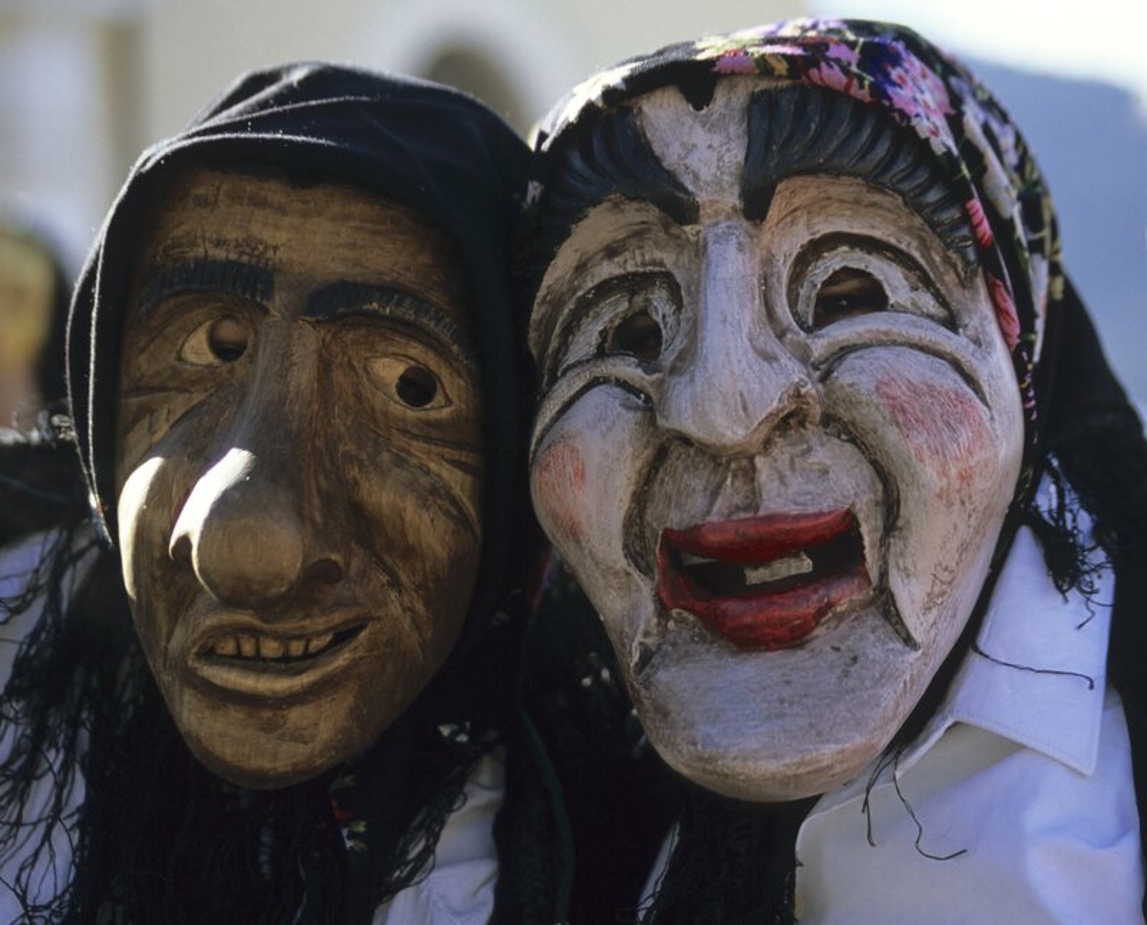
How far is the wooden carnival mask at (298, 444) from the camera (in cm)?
92.0
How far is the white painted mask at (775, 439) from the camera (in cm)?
86.4
